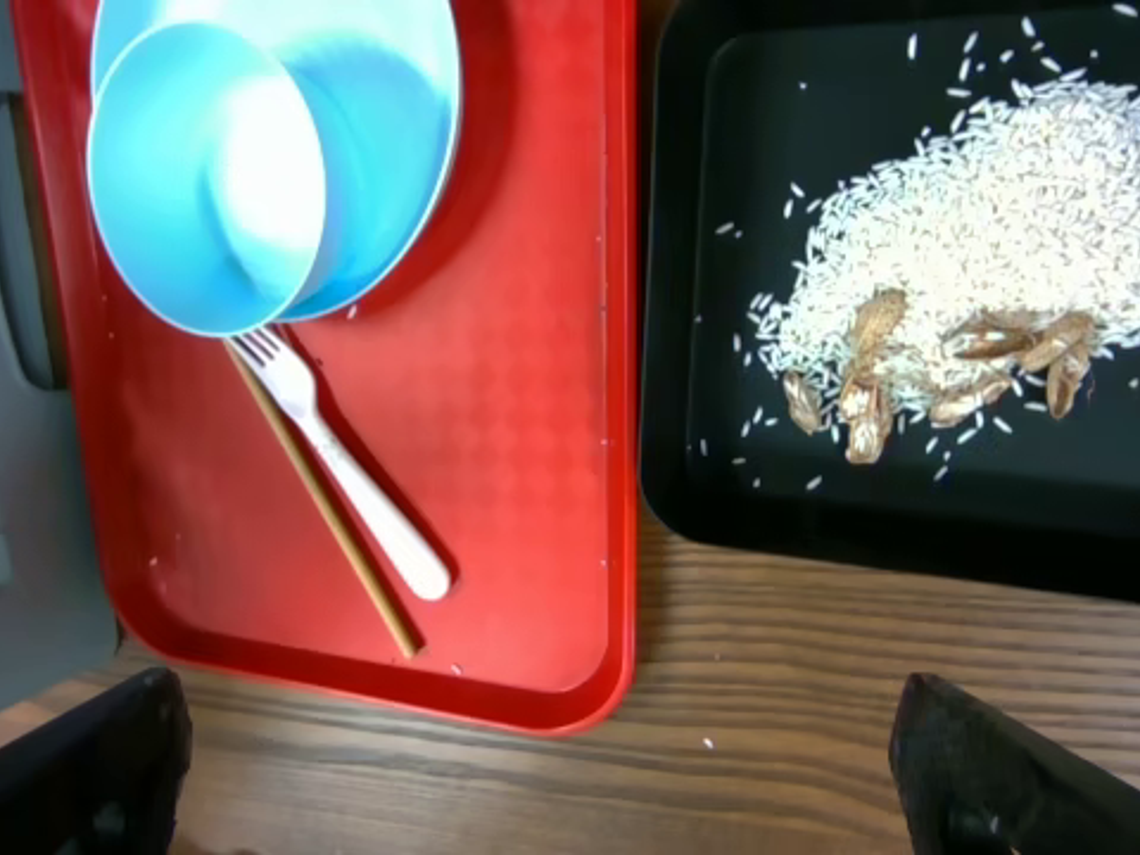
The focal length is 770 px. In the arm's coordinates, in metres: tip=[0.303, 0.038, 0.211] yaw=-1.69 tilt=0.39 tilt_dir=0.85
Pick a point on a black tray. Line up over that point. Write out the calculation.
Black tray: pixel (1134, 502)
Where the gripper would land: (722, 404)
Offset right in the image ≈ 0.139 m
Offset up in the image ≈ -0.024 m
Image right, in the arm's axes = (cos(yaw), sin(yaw)) = (cos(-1.69), sin(-1.69)) = (-0.119, -0.993)
Image up, in the arm's axes = (-sin(yaw), cos(yaw)) = (0.993, -0.119)
Move = offset right × image right + offset up × image up = 0.139 × (-0.119, -0.993) + (-0.024) × (0.993, -0.119) = (-0.040, -0.135) m
Goal = tip + move = (0.303, 0.038) + (-0.040, -0.135) = (0.263, -0.097) m
Distance to move = √((-0.040)² + (-0.135)²) = 0.141 m
Lined up before the move (within 0.02 m)? 0.141 ≥ 0.02, so no
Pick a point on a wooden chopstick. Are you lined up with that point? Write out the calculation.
Wooden chopstick: pixel (333, 514)
Where the gripper would land: (722, 404)
Offset right in the image ≈ -0.179 m
Offset up in the image ≈ -0.066 m
Image right, in the arm's axes = (cos(yaw), sin(yaw)) = (cos(-1.69), sin(-1.69)) = (-0.119, -0.993)
Image up, in the arm's axes = (-sin(yaw), cos(yaw)) = (0.993, -0.119)
Move = offset right × image right + offset up × image up = -0.179 × (-0.119, -0.993) + (-0.066) × (0.993, -0.119) = (-0.044, 0.186) m
Goal = tip + move = (0.303, 0.038) + (-0.044, 0.186) = (0.259, 0.224) m
Distance to move = √((-0.044)² + 0.186²) = 0.191 m
Lined up (within 0.02 m)? 0.191 ≥ 0.02, so no
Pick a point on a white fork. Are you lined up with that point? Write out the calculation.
White fork: pixel (279, 366)
Where the gripper would land: (722, 404)
Offset right in the image ≈ -0.203 m
Offset up in the image ≈ 0.005 m
Image right, in the arm's axes = (cos(yaw), sin(yaw)) = (cos(-1.69), sin(-1.69)) = (-0.119, -0.993)
Image up, in the arm's axes = (-sin(yaw), cos(yaw)) = (0.993, -0.119)
Move = offset right × image right + offset up × image up = -0.203 × (-0.119, -0.993) + 0.005 × (0.993, -0.119) = (0.029, 0.201) m
Goal = tip + move = (0.303, 0.038) + (0.029, 0.201) = (0.332, 0.239) m
Distance to move = √(0.029² + 0.201²) = 0.203 m
Lined up (within 0.02 m)? 0.203 ≥ 0.02, so no
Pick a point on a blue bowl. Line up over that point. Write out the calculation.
Blue bowl: pixel (205, 155)
Where the gripper would land: (722, 404)
Offset right in the image ≈ -0.238 m
Offset up in the image ≈ 0.100 m
Image right, in the arm's axes = (cos(yaw), sin(yaw)) = (cos(-1.69), sin(-1.69)) = (-0.119, -0.993)
Image up, in the arm's axes = (-sin(yaw), cos(yaw)) = (0.993, -0.119)
Move = offset right × image right + offset up × image up = -0.238 × (-0.119, -0.993) + 0.100 × (0.993, -0.119) = (0.128, 0.224) m
Goal = tip + move = (0.303, 0.038) + (0.128, 0.224) = (0.431, 0.262) m
Distance to move = √(0.128² + 0.224²) = 0.258 m
Lined up before the move (within 0.02 m)? 0.258 ≥ 0.02, so no
